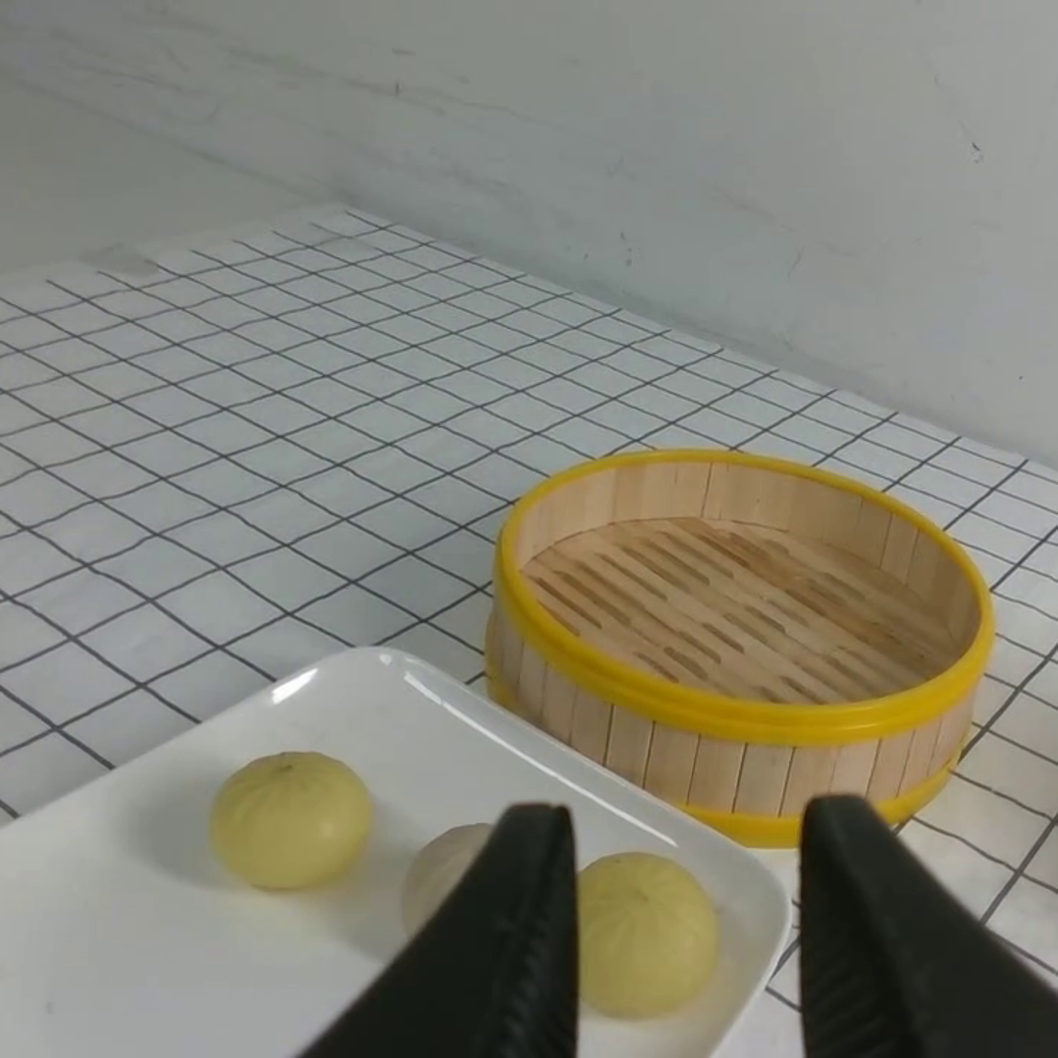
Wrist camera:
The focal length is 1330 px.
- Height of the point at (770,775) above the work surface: 4cm.
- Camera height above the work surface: 36cm.
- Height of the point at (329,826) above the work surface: 4cm.
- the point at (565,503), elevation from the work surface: 6cm.
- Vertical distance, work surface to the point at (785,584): 3cm.
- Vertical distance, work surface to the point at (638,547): 3cm.
